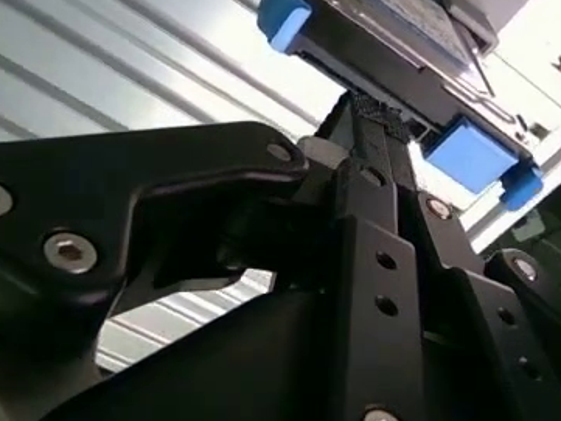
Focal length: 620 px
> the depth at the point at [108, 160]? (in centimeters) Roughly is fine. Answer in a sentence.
Along the camera's viewing axis, the point at [108, 160] is 9 cm out.
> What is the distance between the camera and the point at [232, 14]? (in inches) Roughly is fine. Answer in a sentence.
The camera is separated from the point at [232, 14] by 14 in.
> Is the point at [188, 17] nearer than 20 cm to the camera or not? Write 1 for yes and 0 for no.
0
